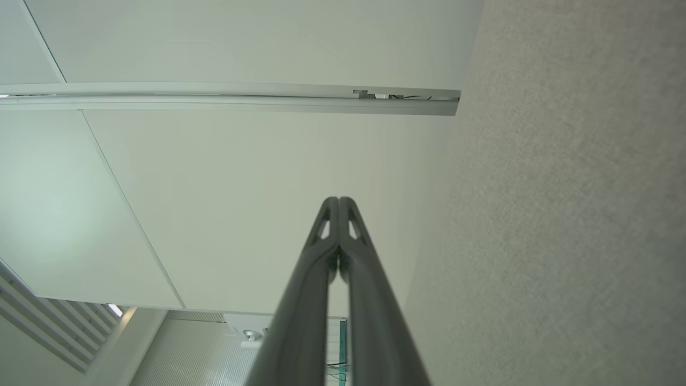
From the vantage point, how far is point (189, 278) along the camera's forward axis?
1.140 meters

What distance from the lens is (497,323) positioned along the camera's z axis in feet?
0.775

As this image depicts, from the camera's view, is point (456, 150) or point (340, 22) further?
point (340, 22)

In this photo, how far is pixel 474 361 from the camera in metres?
0.275

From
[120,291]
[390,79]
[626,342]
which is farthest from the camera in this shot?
[120,291]

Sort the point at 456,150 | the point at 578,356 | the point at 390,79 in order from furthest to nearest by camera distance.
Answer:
the point at 390,79, the point at 456,150, the point at 578,356

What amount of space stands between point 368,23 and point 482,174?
0.448 meters

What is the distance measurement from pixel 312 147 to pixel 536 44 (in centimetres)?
58.7

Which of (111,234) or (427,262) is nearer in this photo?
(427,262)

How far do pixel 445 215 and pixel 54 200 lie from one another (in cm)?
132.1

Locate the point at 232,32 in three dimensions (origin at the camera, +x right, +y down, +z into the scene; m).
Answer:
(-0.243, -0.350, 0.579)

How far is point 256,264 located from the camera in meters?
1.057

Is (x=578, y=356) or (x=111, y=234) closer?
(x=578, y=356)

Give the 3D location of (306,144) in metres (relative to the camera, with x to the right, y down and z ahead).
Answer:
(-0.098, -0.126, 0.732)

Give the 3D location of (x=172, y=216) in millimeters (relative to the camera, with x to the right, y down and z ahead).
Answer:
(-604, 97, 926)

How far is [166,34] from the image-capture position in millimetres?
587

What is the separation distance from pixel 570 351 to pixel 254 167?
76.9cm

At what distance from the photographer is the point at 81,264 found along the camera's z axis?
1126 mm

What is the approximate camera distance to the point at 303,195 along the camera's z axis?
0.841m

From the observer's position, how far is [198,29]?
57.8cm

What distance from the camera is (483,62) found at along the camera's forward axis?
292 millimetres

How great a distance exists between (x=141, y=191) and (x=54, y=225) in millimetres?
510

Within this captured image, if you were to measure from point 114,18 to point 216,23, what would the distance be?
24.6 centimetres
